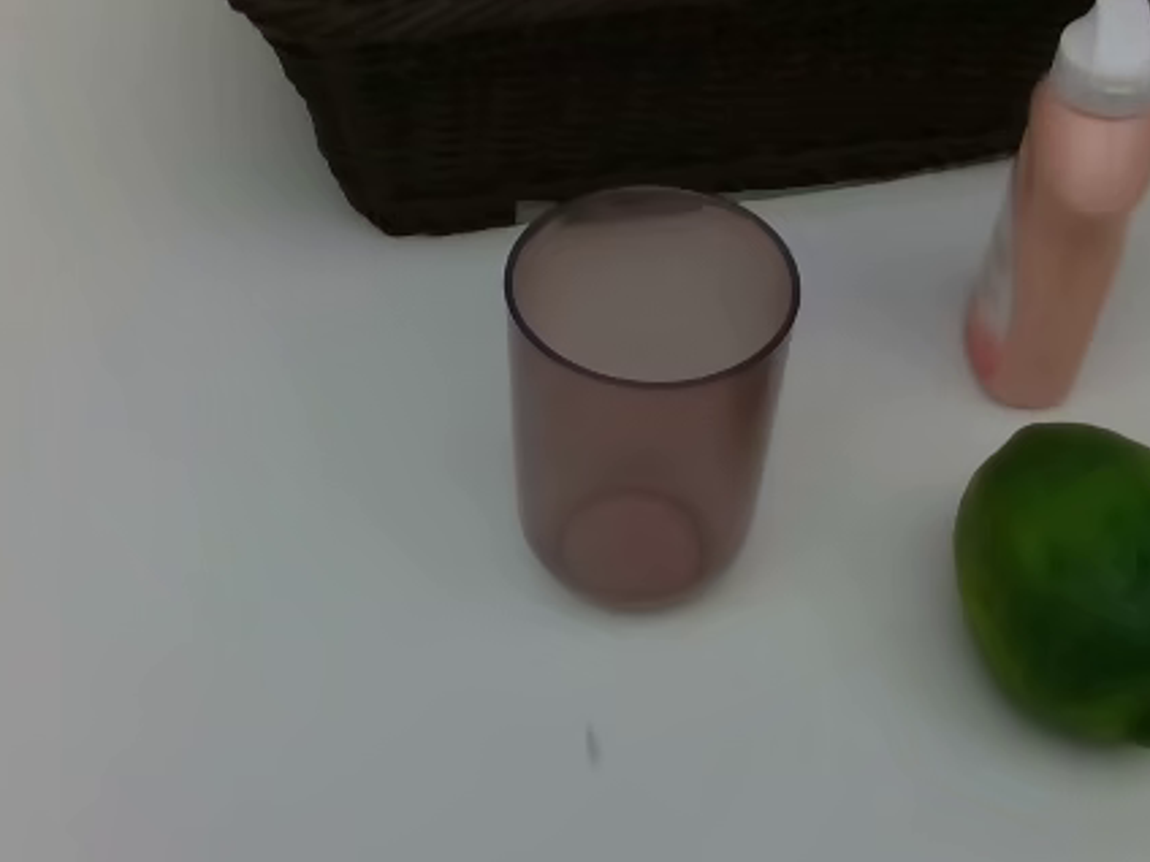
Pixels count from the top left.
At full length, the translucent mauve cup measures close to 11.6 centimeters.
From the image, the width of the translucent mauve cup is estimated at 6.6 centimeters.
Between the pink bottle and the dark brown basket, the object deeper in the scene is the dark brown basket.
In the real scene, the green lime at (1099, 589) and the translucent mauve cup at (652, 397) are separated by 11.9 centimeters, point to point.
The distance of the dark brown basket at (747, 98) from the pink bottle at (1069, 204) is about 12.1 centimeters.
